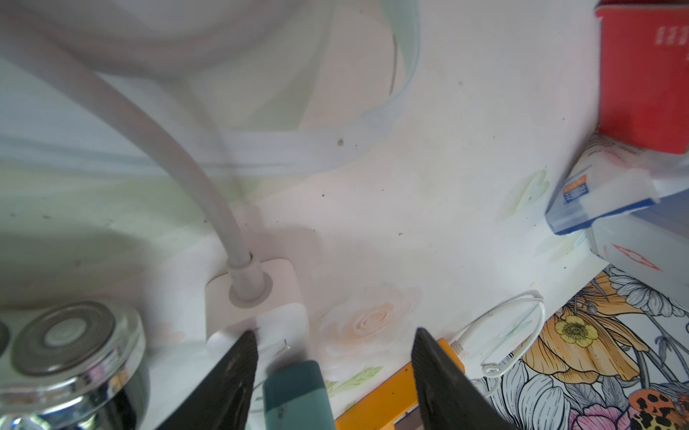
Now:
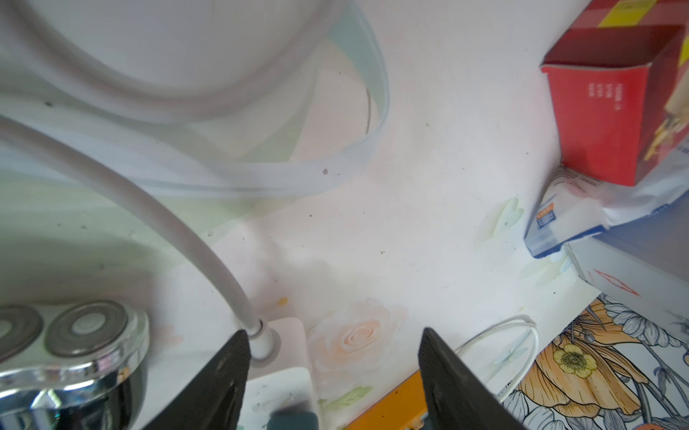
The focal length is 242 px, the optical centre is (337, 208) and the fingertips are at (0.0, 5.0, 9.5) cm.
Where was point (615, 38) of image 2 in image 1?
out of view
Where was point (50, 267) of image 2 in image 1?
[10, 265]
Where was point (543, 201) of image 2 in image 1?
[572, 173]
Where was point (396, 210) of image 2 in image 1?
[417, 187]
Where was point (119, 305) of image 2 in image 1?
[103, 306]
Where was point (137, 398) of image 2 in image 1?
[140, 403]
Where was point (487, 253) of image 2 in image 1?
[506, 230]
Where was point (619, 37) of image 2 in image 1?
out of view
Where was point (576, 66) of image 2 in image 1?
[645, 4]
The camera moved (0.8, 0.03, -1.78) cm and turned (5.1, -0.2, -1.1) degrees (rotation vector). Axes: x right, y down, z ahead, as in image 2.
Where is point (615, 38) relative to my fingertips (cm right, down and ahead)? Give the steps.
In image 1: out of view, so can't triangulate
Depth: about 12.1 cm
Right of the camera: about 14.0 cm
Down from the camera: about -8.0 cm
Offset = (right, down, depth) - fingertips = (14.0, -8.0, 12.1) - (0.0, 5.0, 9.5) = (14.0, -13.0, 2.6) cm
Between the fingers? no
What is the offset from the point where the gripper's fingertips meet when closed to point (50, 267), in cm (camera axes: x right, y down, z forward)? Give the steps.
In image 1: (10, 265)
Lens distortion: small
Corrected for the turn = (10, 265) rotated by (-5.1, 0.2, 1.1) degrees = (3, 281)
Parallax in x = 3 - 50 = -47 px
Pixels from centre = 3 - 337 = -334 px
Depth = (focal length * move right - pixels from centre * move ahead) / parallax = (242 * 0.8 - (-334) * (-1.78)) / (-47) = (193.6 - 594.52) / (-47) = -400.92 / (-47) = 8.5 cm
Right of the camera = (x - centre x) * depth / focal length = (50 - 337) * 8.5 / 242 = -10.1 cm
Down from the camera = (y - centre y) * depth / focal length = (267 - 208) * 8.5 / 242 = 2.1 cm
Offset = (right, down, depth) - fingertips = (-10.1, 2.1, 8.5) - (0.0, 5.0, 9.5) = (-10.1, -2.9, -1.0) cm
Between the fingers? no
